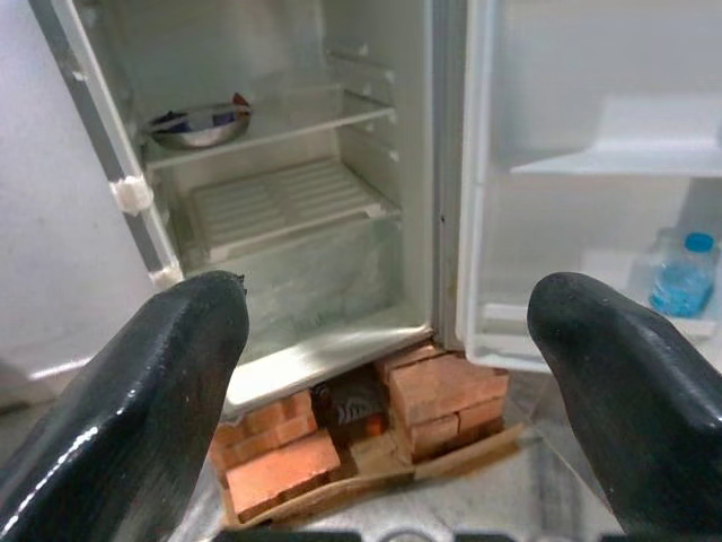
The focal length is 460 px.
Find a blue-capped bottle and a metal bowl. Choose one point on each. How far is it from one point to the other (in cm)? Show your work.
Blue-capped bottle: at (678, 279), depth ≈ 63.1 cm
Metal bowl: at (200, 122), depth ≈ 64.1 cm
Offset across the image ≈ 70.2 cm
Depth offset = 64.1 - 63.1 = 1.0 cm
Total distance = √(offset across the image² + depth offset²) = √(70.2² + 1.0²) = 70.2 cm
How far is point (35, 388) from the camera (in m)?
1.076
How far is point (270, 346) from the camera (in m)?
0.851
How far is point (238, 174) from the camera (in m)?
0.918
